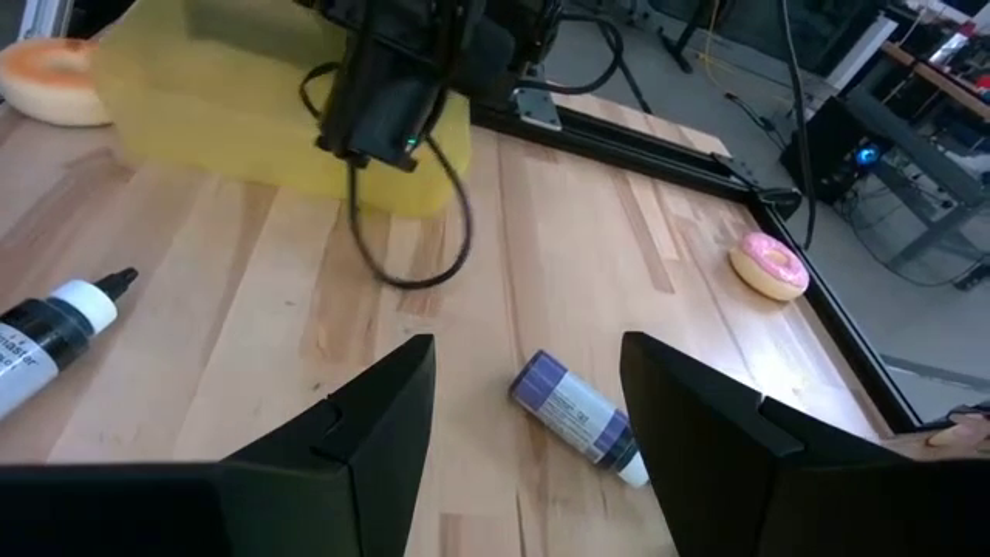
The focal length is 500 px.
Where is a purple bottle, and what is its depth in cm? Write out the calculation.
Pixel: (576, 409)
Endpoints: (569, 445), (606, 397)
Apparent size = sqrt((606 - 569)^2 + (445 - 397)^2) = 61 px
Physical size: about 3.6 cm
Distance from the camera = focal length * physical size / apparent size = 500 * 3.6 / 61 = 29.5 cm
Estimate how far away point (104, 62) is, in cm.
32.0
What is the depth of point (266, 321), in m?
0.30
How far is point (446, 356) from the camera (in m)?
0.33
